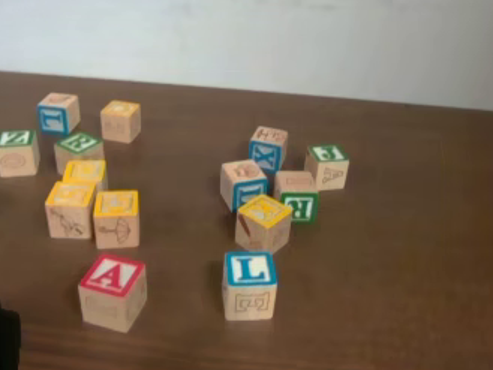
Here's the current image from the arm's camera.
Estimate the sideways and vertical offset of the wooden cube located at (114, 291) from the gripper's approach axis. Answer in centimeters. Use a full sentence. In the gripper's own frame, pointing the fingers straight at the wooden cube located at (114, 291) calls for a shift of 7.6 cm left and 12.1 cm down.
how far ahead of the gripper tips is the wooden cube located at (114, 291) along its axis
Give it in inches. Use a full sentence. The wooden cube located at (114, 291) lies ahead of the gripper tips, along the gripper axis, by 5.8 in.
